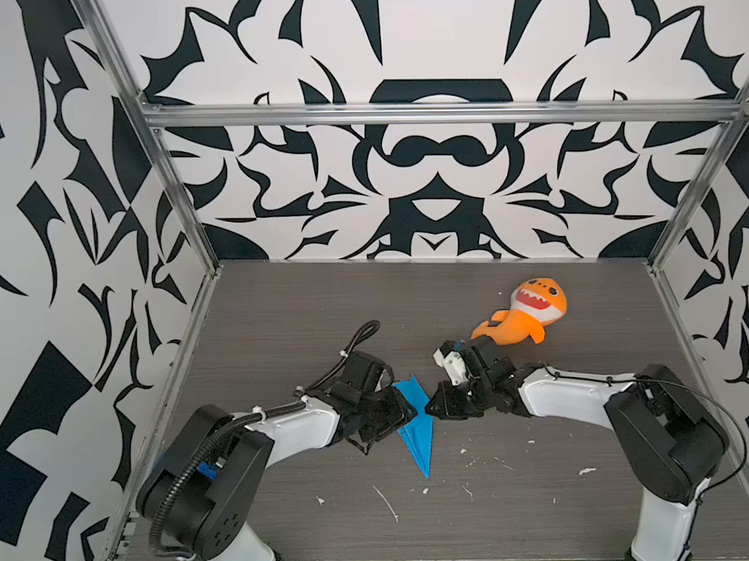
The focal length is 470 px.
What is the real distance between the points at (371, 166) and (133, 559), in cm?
88.4
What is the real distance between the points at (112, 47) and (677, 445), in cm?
108.8
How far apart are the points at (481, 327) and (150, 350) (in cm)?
73.4
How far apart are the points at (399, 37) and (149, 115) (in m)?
0.524
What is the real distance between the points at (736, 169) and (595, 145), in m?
0.313
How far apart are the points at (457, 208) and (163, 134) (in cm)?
67.4
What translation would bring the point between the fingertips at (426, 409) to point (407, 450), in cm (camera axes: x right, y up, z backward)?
-3.9, -7.4, 2.6
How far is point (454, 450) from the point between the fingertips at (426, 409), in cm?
9.5
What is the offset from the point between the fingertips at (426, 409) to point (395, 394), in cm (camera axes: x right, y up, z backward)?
-5.9, 4.7, 9.6
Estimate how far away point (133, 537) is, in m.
0.828
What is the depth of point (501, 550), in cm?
80.4
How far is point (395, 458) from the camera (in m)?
0.907
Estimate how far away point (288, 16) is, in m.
0.833
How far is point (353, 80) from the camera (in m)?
0.928
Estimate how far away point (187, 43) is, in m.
0.866
